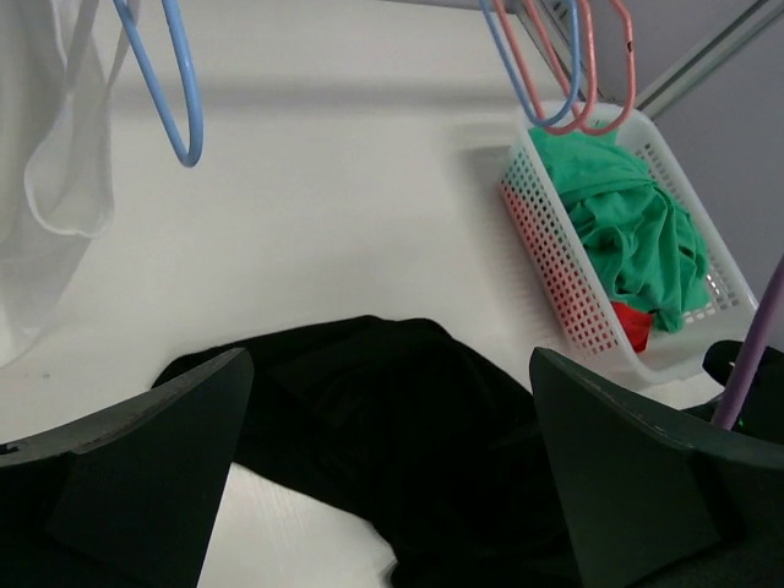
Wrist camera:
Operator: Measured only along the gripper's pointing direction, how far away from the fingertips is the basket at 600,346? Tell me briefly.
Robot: Something like 209 mm.
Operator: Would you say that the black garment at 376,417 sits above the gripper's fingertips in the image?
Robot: No.
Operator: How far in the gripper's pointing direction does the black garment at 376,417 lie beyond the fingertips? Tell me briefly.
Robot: Roughly 112 mm.
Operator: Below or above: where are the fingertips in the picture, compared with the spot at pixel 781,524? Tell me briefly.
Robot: The fingertips appear above the spot at pixel 781,524 in the picture.
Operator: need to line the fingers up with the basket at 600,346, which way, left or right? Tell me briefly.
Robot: Right for the basket at 600,346.
